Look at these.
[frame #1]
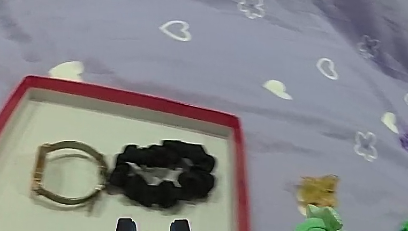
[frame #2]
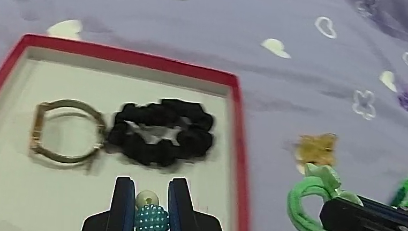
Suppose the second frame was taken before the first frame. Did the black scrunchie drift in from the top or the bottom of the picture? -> The top.
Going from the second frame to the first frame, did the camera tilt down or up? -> Up.
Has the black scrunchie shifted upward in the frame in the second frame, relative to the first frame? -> Yes.
